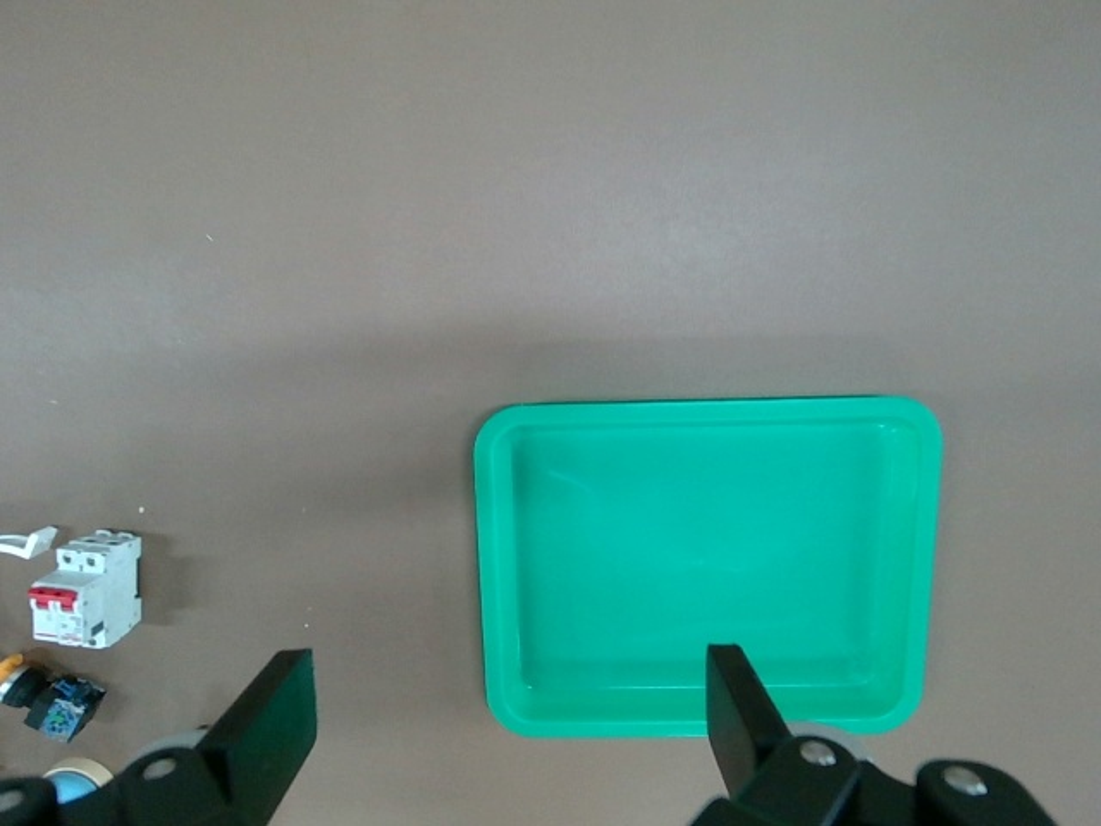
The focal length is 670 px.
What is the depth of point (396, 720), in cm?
54.9
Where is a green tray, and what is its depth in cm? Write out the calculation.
Position in the image: (651, 532)
Edges: (480, 572), (931, 562)
Apparent size = sqrt((931 - 480)^2 + (572 - 562)^2) = 451 px
True size: about 33.6 cm
Depth = focal length * true size / apparent size = 670 * 33.6 / 451 = 49.9 cm
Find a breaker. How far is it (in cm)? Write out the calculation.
Position in the image: (86, 603)
Edges: (83, 538), (86, 646)
Apparent size = sqrt((86 - 83)^2 + (646 - 538)^2) = 108 px
True size: about 7.9 cm
Depth = focal length * true size / apparent size = 670 * 7.9 / 108 = 49.0 cm
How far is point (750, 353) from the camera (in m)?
0.48
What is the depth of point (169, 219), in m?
0.48
